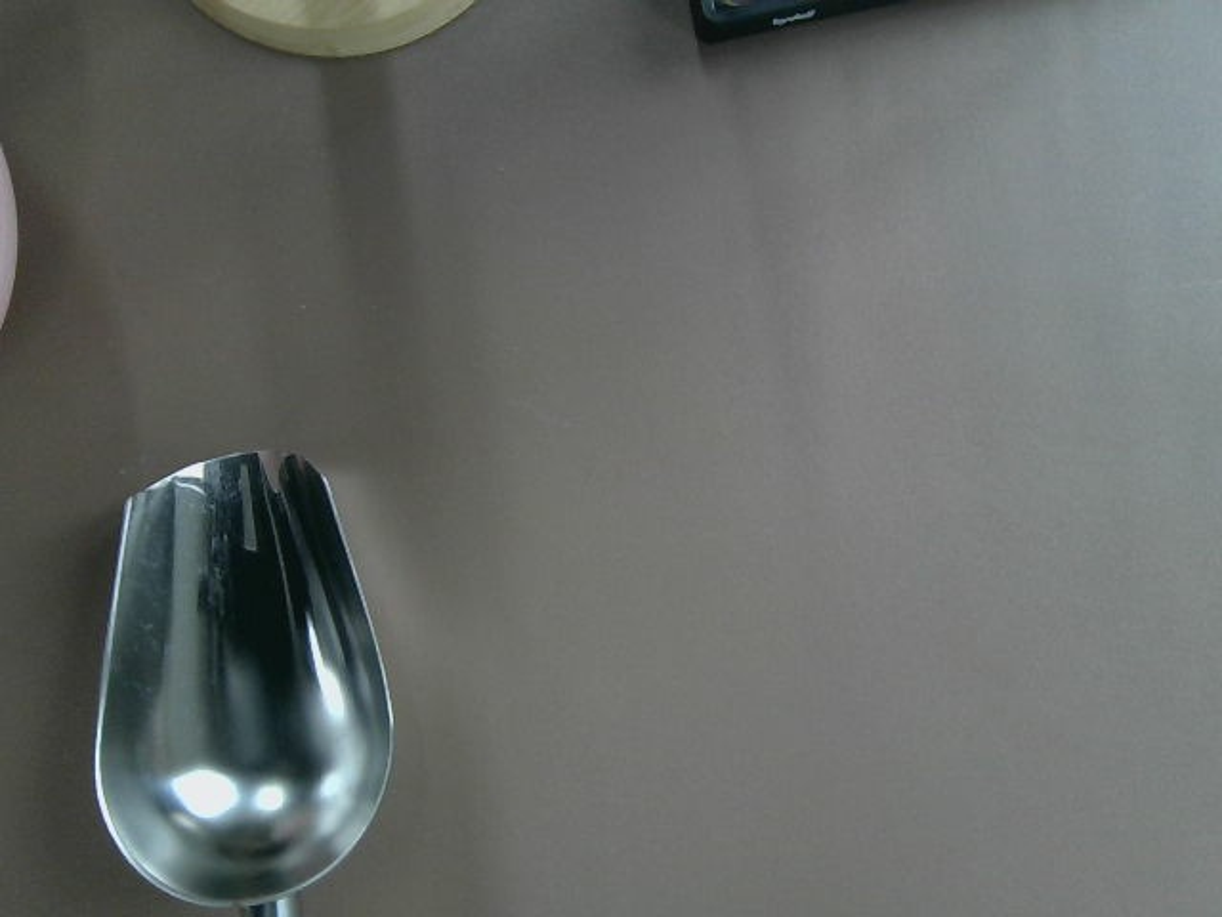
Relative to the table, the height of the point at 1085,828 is 0.0 inches.
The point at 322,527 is 0.6 inches above the table.
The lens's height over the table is 13.0 inches.
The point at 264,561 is 0.6 inches above the table.
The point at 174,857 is 1.7 inches above the table.
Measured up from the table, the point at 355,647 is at 0.9 inches.
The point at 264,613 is 0.7 inches above the table.
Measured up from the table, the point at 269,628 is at 0.7 inches.
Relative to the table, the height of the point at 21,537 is 0.0 inches.
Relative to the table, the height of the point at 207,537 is 0.7 inches.
